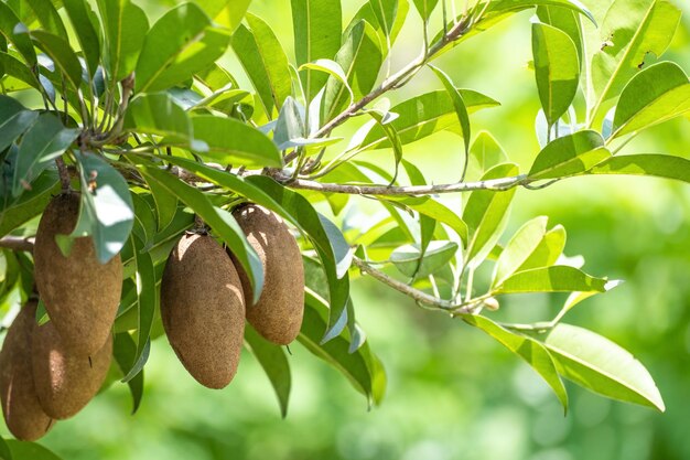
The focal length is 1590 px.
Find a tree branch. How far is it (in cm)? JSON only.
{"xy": [403, 188], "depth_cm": 89.3}
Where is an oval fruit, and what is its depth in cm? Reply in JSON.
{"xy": [75, 280], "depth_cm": 76.0}
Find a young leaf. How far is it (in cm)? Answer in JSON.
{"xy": [426, 117], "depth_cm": 92.4}
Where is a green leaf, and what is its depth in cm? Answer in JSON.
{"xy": [143, 299], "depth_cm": 84.8}
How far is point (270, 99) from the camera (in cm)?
92.1
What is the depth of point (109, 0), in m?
0.76
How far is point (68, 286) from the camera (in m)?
0.76
